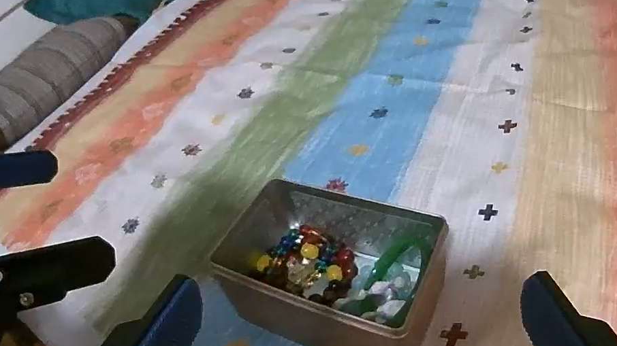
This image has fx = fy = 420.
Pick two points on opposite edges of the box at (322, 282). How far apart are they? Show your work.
Real size ≈ 11.0 cm
Endpoints: (301, 343), (353, 197)
Apparent size = √((353 - 301)² + (343 - 197)²) = 155 px
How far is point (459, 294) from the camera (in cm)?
29.6
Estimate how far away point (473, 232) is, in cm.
33.5
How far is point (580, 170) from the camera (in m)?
0.365
